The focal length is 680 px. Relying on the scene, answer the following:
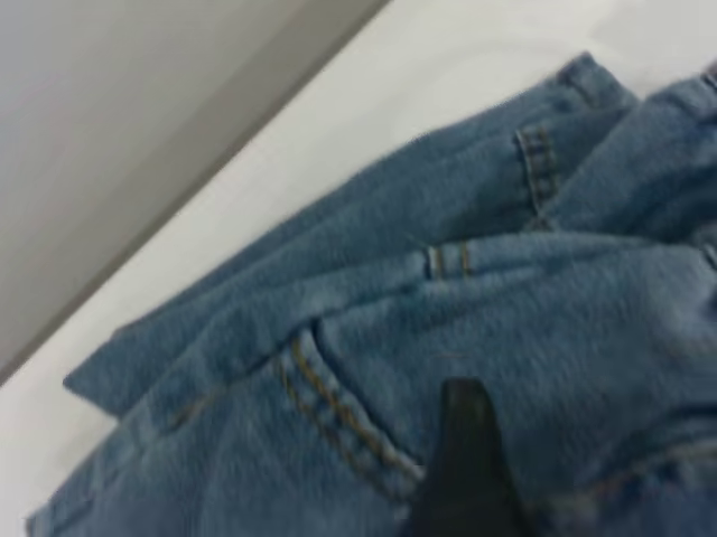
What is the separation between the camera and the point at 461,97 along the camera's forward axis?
30.6cm

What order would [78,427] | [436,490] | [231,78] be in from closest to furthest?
[436,490], [78,427], [231,78]

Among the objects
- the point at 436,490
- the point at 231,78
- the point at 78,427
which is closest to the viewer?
the point at 436,490

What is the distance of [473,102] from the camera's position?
30.5 centimetres

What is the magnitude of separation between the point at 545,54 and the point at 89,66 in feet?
0.67

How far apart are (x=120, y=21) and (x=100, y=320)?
0.13m

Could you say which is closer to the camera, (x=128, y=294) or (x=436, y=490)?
(x=436, y=490)

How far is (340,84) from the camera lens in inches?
12.40

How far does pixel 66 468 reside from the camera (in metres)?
0.26

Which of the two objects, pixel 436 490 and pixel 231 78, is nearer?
pixel 436 490

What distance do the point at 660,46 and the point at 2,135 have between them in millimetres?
289

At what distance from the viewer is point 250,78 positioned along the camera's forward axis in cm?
39.0

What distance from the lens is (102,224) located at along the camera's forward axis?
373 mm

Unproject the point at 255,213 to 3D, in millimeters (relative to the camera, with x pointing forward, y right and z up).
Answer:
(295, -47, 27)

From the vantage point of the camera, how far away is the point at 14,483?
262 millimetres

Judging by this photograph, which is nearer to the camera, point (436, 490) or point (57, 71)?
point (436, 490)

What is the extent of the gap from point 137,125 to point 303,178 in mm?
109

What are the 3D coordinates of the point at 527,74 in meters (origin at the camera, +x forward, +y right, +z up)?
(0.308, 0.072, 0.090)

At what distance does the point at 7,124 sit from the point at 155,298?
9.9 centimetres

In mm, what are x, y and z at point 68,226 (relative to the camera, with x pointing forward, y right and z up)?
(356, -153, 26)

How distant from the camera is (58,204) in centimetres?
34.3

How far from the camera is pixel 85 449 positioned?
0.26 metres

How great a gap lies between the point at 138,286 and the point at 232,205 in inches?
2.05
